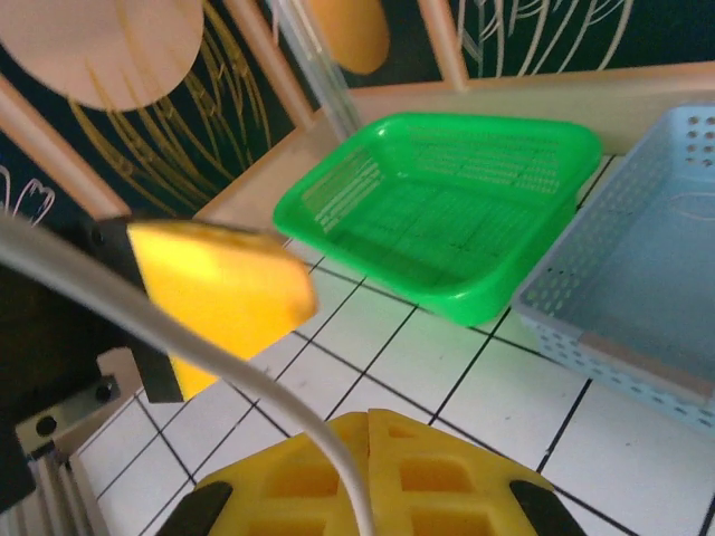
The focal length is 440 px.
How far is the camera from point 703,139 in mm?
432

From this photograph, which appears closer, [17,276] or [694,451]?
[17,276]

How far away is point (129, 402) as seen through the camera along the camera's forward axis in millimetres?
625

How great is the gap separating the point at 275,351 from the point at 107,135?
0.38 metres

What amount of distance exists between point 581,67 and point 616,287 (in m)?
0.26

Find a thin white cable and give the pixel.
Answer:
(168, 324)

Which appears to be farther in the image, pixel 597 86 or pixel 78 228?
pixel 597 86

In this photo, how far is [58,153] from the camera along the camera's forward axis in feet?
1.87

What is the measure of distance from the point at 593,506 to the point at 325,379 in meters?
0.28

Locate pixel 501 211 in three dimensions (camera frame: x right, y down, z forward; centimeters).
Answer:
(18.2, -7.7, 55.8)

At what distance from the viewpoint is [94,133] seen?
590 mm

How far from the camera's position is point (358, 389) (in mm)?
471

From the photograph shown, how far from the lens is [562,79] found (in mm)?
523

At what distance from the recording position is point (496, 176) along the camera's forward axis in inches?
22.58

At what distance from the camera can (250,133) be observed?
735 millimetres

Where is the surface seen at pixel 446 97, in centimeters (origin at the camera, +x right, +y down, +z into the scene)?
(13.4, -26.2, 65.9)

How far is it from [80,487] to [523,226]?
631 millimetres

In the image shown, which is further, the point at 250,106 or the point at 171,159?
the point at 250,106
